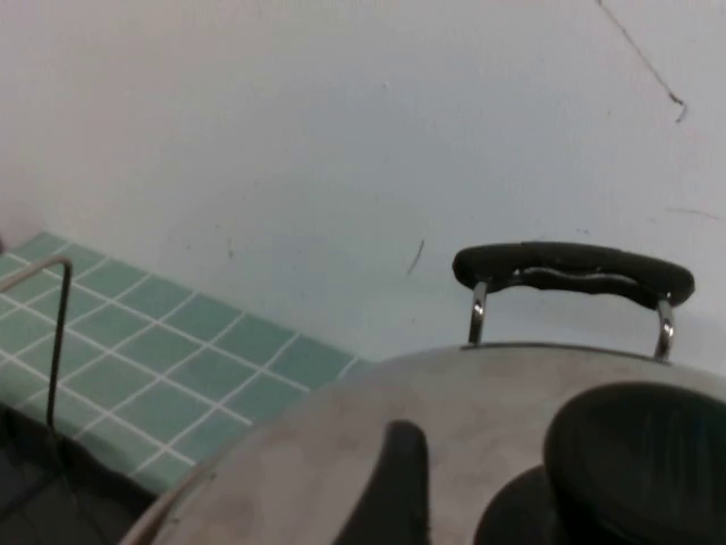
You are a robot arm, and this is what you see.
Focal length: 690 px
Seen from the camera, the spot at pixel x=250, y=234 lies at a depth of 46 cm.
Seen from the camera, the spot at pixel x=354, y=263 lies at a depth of 41 cm.
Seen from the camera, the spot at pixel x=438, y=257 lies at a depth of 37 cm.
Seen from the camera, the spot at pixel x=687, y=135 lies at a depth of 27 cm.
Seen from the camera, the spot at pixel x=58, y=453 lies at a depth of 36 cm.
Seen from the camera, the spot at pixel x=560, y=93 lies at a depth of 29 cm.
